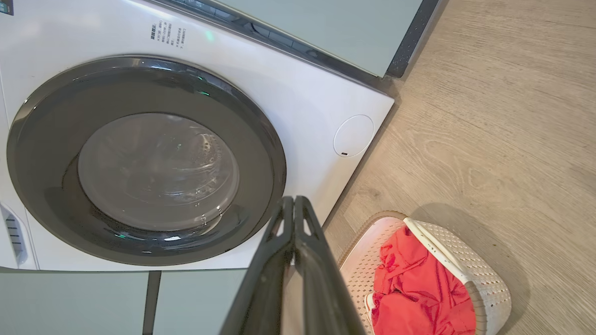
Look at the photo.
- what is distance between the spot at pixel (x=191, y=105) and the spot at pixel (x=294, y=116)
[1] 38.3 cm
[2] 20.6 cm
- [2]
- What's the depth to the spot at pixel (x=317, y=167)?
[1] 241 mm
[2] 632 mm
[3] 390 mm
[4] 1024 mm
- [2]
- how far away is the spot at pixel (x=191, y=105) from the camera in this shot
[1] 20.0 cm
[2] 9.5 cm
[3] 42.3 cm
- [3]
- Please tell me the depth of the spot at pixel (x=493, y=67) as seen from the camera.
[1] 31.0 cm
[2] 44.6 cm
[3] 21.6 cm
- [2]
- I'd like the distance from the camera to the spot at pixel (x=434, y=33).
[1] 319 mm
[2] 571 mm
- [2]
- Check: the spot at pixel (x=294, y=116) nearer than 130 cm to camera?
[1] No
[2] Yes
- [2]
